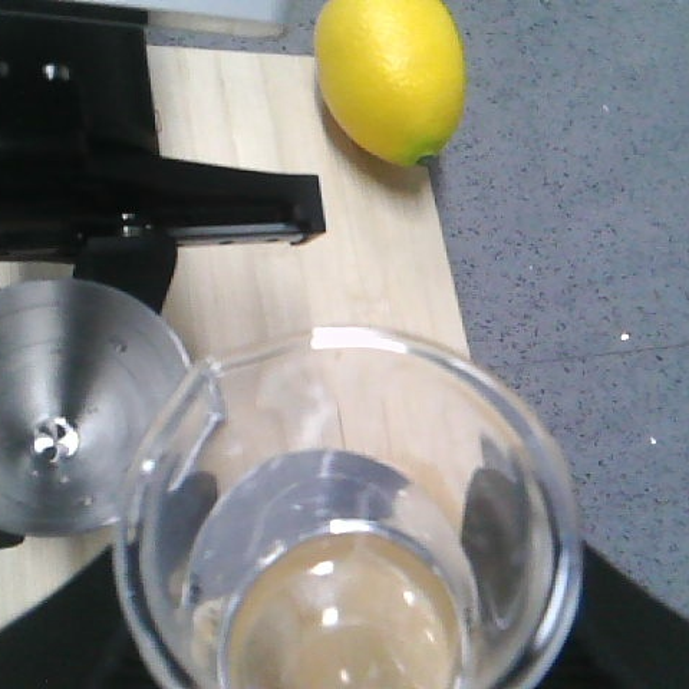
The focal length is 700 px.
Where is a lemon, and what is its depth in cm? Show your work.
Position in the image: (389, 53)
Edges: (319, 82), (464, 82)
Apparent size = 464 - 319 = 145 px
True size ~ 6.3 cm
Depth = focal length * true size / apparent size = 700 * 6.3 / 145 = 30.4 cm
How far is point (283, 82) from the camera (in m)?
0.338
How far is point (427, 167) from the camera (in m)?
0.377
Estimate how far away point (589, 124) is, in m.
0.428
